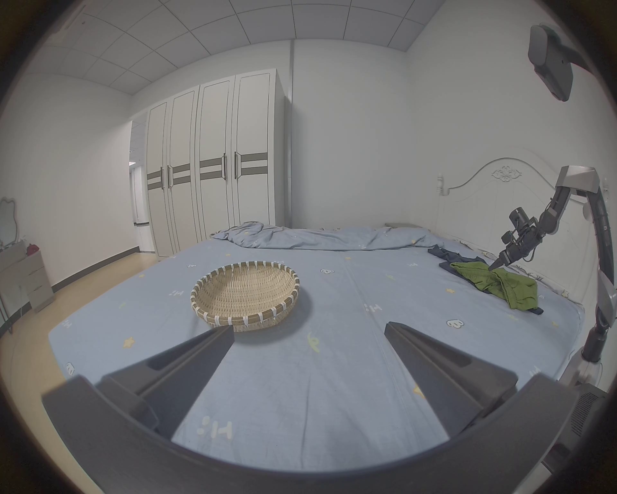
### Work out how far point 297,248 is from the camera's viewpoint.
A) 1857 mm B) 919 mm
B) 919 mm

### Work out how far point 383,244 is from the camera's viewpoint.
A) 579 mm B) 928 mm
B) 928 mm

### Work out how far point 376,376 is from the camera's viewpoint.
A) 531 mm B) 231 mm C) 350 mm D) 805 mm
B) 231 mm

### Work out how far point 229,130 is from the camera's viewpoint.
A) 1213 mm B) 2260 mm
A) 1213 mm

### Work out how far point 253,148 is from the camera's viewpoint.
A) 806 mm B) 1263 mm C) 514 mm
B) 1263 mm

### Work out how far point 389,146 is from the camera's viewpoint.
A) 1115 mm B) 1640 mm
B) 1640 mm

